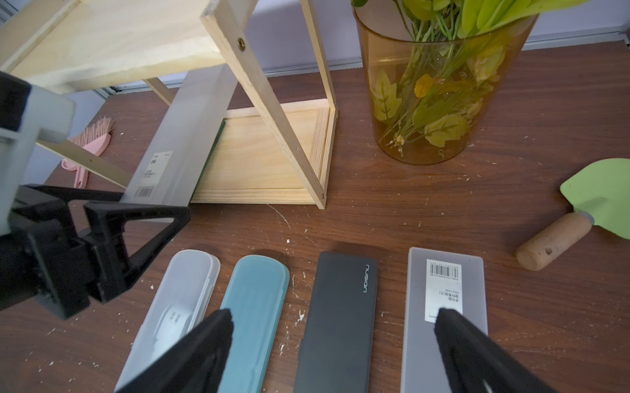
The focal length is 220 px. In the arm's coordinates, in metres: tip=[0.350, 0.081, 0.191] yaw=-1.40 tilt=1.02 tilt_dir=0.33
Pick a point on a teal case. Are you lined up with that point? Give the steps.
Teal case: at (259, 281)
Where the gripper would land, going straight down: (361, 331)
Gap right in the picture: about -0.125 m
Gap up in the picture: about 0.051 m
Picture right, in the arm's axes = (cos(yaw), sin(yaw)) = (cos(-1.40), sin(-1.40)) = (0.170, -0.985)
Picture up, in the arm's axes = (-sin(yaw), cos(yaw)) = (0.985, 0.170)
Move = gap right * picture right + gap up * picture up = -0.125 * (0.170, -0.985) + 0.051 * (0.985, 0.170) = (0.029, 0.132) m
Goal = tip + move = (0.350, 0.081) + (0.029, 0.132) = (0.379, 0.213) m
Distance to move = sqrt(0.029^2 + 0.132^2) = 0.135 m
Lined up (within 0.02 m)? 0.135 >= 0.02, so no
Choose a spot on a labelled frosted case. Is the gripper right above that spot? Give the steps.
Labelled frosted case: at (178, 307)
Where the gripper would land, going straight down: (361, 331)
Gap right in the picture: about -0.242 m
Gap up in the picture: about 0.025 m
Picture right, in the arm's axes = (cos(yaw), sin(yaw)) = (cos(-1.40), sin(-1.40)) = (0.170, -0.985)
Picture up, in the arm's axes = (-sin(yaw), cos(yaw)) = (0.985, 0.170)
Move = gap right * picture right + gap up * picture up = -0.242 * (0.170, -0.985) + 0.025 * (0.985, 0.170) = (-0.017, 0.243) m
Goal = tip + move = (0.350, 0.081) + (-0.017, 0.243) = (0.333, 0.324) m
Distance to move = sqrt((-0.017)^2 + 0.243^2) = 0.244 m
Lined up (within 0.02 m)? 0.244 >= 0.02, so no
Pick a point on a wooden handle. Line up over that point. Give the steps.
Wooden handle: at (558, 236)
Where the gripper would land, going straight down: (361, 331)
Gap right in the picture: about 0.198 m
Gap up in the picture: about 0.075 m
Picture right, in the arm's axes = (cos(yaw), sin(yaw)) = (cos(-1.40), sin(-1.40)) = (0.170, -0.985)
Picture up, in the arm's axes = (-sin(yaw), cos(yaw)) = (0.985, 0.170)
Move = gap right * picture right + gap up * picture up = 0.198 * (0.170, -0.985) + 0.075 * (0.985, 0.170) = (0.108, -0.182) m
Goal = tip + move = (0.350, 0.081) + (0.108, -0.182) = (0.458, -0.101) m
Distance to move = sqrt(0.108^2 + (-0.182)^2) = 0.212 m
Already lined up (within 0.02 m)? 0.212 >= 0.02, so no
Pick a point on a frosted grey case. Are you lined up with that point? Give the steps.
Frosted grey case: at (423, 377)
Where the gripper would land, going straight down: (361, 331)
Gap right in the picture: about 0.052 m
Gap up in the picture: about -0.033 m
Picture right, in the arm's axes = (cos(yaw), sin(yaw)) = (cos(-1.40), sin(-1.40)) = (0.170, -0.985)
Picture up, in the arm's axes = (-sin(yaw), cos(yaw)) = (0.985, 0.170)
Move = gap right * picture right + gap up * picture up = 0.052 * (0.170, -0.985) + (-0.033) * (0.985, 0.170) = (-0.024, -0.057) m
Goal = tip + move = (0.350, 0.081) + (-0.024, -0.057) = (0.326, 0.024) m
Distance to move = sqrt((-0.024)^2 + (-0.057)^2) = 0.062 m
Lined up (within 0.02 m)? 0.062 >= 0.02, so no
